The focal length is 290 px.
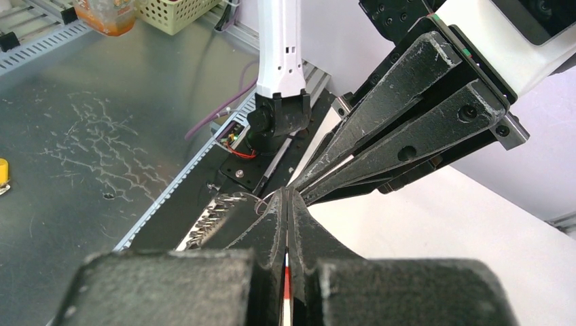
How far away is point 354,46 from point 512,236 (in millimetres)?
567

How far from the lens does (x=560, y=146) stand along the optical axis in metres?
0.644

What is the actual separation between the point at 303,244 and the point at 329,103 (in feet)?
2.145

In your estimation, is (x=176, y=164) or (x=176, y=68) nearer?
(x=176, y=164)

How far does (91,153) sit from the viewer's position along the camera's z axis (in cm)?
45.3

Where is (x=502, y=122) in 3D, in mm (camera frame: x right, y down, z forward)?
(101, -19, 138)

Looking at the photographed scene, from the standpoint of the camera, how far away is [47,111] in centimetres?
46.8

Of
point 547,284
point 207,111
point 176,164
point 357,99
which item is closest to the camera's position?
point 357,99

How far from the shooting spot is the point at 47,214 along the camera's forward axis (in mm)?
391

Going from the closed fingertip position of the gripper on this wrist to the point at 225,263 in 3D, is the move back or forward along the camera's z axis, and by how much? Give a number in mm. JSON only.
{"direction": "back", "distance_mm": 116}

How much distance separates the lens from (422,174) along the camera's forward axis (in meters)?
0.181

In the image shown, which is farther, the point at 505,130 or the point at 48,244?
the point at 48,244

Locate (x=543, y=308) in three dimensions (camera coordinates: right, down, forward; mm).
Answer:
(503, 290, 579)

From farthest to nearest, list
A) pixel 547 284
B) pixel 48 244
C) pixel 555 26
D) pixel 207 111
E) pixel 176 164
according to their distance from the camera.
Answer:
pixel 547 284
pixel 207 111
pixel 176 164
pixel 48 244
pixel 555 26

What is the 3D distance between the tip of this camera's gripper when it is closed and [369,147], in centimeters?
5.1

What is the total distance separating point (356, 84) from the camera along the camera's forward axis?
2.466 feet

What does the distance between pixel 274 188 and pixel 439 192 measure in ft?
1.271

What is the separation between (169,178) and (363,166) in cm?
39.6

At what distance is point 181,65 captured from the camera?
0.613 metres

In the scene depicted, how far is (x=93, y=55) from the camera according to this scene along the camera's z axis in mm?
555

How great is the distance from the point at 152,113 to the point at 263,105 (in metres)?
0.222

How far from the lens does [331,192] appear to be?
0.188 m

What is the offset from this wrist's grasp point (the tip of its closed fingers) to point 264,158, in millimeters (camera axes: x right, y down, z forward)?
(-47, -25, 399)

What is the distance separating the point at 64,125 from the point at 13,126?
62mm

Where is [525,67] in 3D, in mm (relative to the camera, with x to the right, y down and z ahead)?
(106, -43, 130)

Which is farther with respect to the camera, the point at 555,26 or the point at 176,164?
the point at 176,164

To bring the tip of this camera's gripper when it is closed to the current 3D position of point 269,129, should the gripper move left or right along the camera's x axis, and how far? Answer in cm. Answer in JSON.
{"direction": "left", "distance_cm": 3.1}
